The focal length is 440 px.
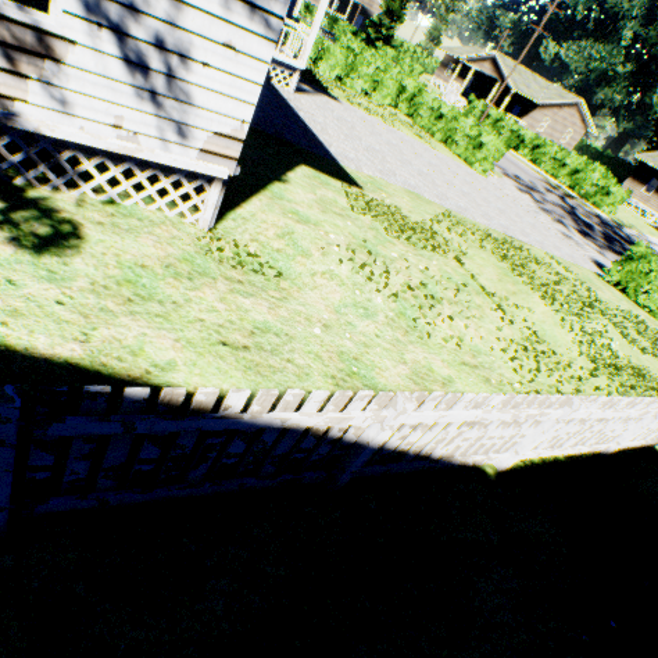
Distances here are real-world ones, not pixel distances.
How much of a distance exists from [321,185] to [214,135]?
3.92 m

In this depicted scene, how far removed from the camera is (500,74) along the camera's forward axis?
50988 mm

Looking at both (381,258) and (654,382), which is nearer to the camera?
(381,258)

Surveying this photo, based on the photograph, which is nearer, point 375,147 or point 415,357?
point 415,357

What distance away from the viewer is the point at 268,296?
5.78m

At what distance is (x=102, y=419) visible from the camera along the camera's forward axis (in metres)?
2.25

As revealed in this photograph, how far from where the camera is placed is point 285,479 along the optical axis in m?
3.52

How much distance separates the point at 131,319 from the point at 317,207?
15.3ft

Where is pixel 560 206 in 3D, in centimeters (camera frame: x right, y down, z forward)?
(1543, -829, 3061)

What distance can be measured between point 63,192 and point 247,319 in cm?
277

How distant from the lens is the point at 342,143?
13083 millimetres

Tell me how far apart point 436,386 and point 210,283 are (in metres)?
3.29

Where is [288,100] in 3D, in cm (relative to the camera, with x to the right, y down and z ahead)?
(-132, -721, 1384)

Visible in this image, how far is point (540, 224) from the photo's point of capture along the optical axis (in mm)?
22978

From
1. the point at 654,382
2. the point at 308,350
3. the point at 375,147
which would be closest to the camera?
the point at 308,350

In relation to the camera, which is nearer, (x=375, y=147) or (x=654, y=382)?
(x=654, y=382)

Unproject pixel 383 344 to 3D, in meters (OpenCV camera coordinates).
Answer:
(0.76, 0.22, 6.34)

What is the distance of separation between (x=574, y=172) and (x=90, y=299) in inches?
1716

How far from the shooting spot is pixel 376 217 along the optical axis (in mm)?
8952

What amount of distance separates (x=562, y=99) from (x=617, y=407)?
59.8 m

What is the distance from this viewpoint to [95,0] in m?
4.05

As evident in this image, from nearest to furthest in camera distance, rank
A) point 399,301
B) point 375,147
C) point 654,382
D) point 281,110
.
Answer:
1. point 399,301
2. point 654,382
3. point 281,110
4. point 375,147

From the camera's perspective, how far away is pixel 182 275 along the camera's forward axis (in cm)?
513
